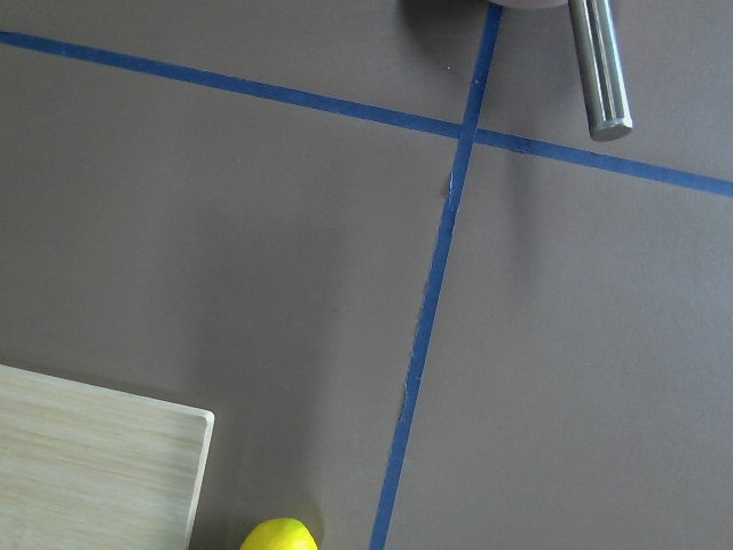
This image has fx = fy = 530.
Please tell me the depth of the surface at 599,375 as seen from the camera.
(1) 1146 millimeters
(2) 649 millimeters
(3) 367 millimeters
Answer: (3) 367 millimeters
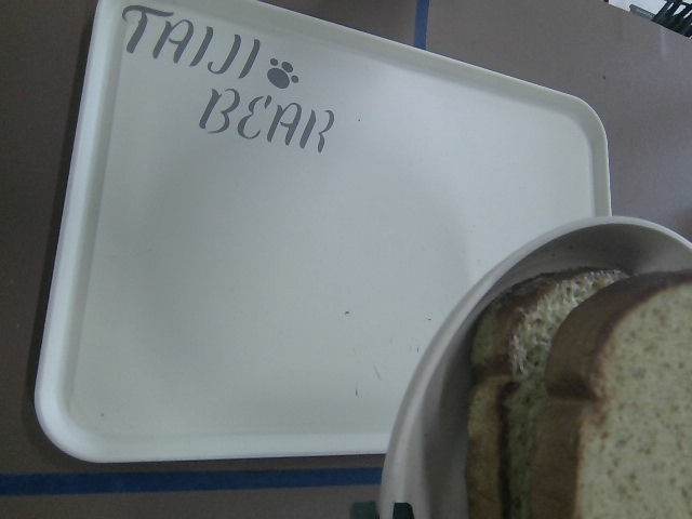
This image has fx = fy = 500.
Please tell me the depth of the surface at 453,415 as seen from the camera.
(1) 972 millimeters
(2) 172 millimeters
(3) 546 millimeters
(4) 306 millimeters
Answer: (2) 172 millimeters
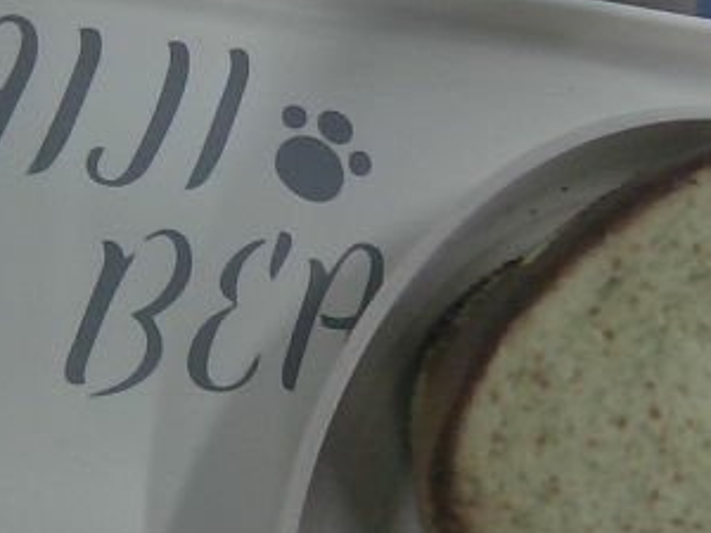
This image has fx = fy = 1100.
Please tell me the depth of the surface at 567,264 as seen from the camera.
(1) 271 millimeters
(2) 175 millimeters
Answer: (2) 175 millimeters
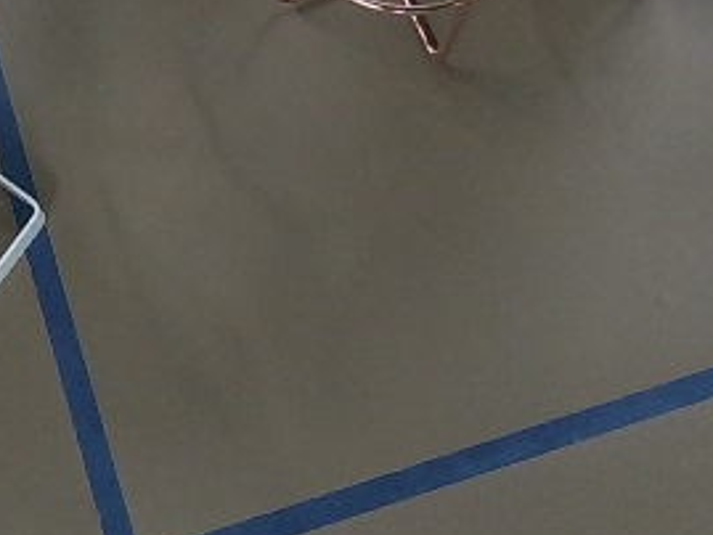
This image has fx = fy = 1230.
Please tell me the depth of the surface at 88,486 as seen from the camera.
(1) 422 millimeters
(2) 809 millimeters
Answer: (1) 422 millimeters
